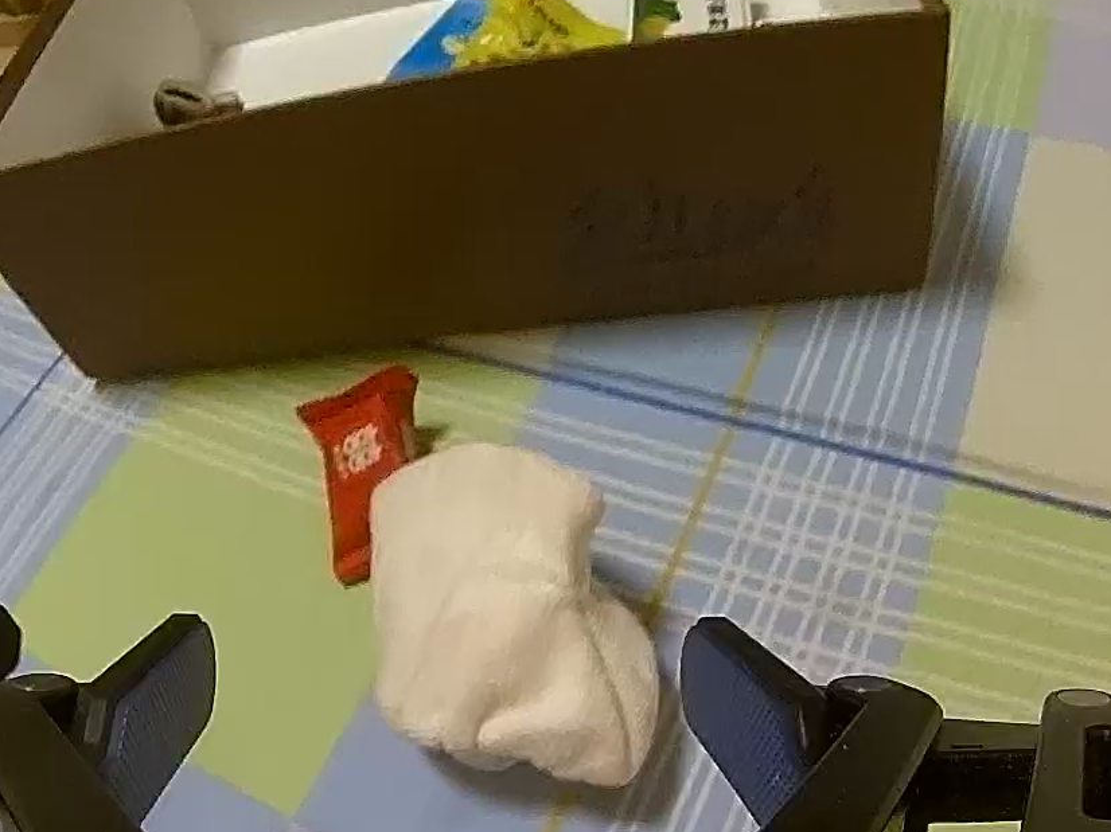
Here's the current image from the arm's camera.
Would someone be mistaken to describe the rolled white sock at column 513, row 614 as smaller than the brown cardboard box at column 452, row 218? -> no
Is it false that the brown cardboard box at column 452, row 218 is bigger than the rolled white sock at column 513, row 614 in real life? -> no
